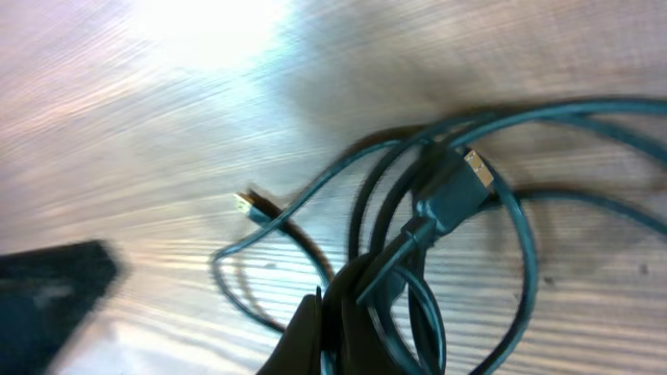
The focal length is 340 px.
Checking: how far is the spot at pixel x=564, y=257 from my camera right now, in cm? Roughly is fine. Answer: About 15cm from the camera.
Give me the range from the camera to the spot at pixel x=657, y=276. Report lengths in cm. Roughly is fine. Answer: About 14cm from the camera.
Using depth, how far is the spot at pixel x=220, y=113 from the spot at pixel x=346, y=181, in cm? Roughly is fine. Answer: roughly 9cm
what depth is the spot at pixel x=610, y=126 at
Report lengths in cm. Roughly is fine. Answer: 13cm, roughly.
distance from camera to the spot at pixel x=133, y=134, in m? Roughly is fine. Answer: Somewhere near 0.25m.
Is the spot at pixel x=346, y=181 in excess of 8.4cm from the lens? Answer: Yes.
